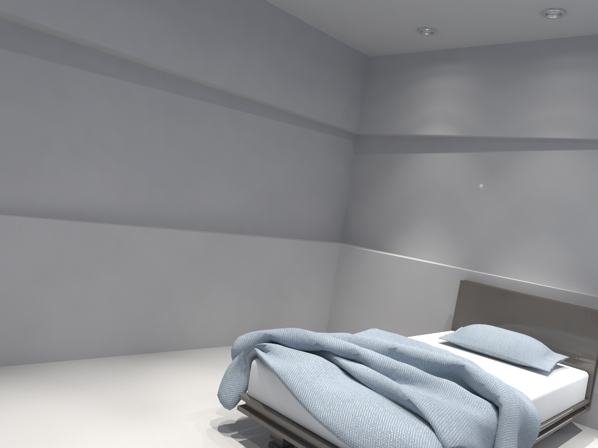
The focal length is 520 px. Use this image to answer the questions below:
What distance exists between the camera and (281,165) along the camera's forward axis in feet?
14.9

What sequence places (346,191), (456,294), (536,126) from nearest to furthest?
(536,126)
(456,294)
(346,191)

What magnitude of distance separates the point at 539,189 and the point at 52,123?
345 centimetres

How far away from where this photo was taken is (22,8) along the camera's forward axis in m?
2.81

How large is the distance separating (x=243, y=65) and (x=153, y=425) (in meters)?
2.63

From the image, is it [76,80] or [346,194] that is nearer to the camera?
[76,80]

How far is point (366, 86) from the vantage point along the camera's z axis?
506 centimetres

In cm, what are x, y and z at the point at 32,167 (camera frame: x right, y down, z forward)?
(-161, -34, 312)

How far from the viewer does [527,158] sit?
404 cm

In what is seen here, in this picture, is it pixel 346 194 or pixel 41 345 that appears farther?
pixel 346 194

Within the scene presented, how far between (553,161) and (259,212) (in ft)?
7.71

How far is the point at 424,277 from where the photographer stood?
4382 mm

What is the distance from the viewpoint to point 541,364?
3.18m

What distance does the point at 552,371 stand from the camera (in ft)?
10.6

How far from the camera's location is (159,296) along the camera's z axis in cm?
372

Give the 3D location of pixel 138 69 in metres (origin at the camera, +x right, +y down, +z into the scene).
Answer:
(-1.09, -1.05, 3.51)

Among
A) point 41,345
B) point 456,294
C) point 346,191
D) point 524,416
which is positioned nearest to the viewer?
point 524,416

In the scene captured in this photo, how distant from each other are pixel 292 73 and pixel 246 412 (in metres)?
2.84

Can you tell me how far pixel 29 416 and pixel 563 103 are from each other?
397 cm

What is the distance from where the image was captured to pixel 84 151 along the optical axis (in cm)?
333

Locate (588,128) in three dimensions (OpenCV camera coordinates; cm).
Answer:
(207, -69, 371)

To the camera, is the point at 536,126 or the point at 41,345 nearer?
the point at 41,345

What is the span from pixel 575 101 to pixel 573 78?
0.58 feet
